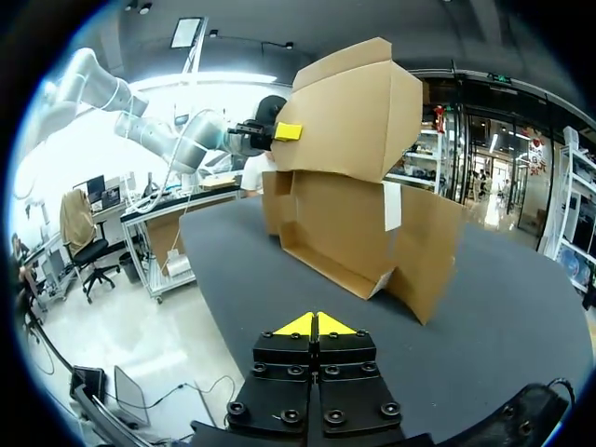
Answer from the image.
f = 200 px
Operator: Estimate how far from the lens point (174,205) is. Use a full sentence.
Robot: The range from the camera to point (174,205) is 108.7 cm.
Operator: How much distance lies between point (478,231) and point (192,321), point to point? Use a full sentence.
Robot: The estimated distance from point (192,321) to point (478,231) is 158.7 cm.
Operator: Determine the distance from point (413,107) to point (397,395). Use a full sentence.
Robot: Between point (413,107) and point (397,395), the distance is 24.1 cm.
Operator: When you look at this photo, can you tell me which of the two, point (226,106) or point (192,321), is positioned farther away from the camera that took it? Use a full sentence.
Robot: As for point (226,106) and point (192,321), the farther away is point (226,106).
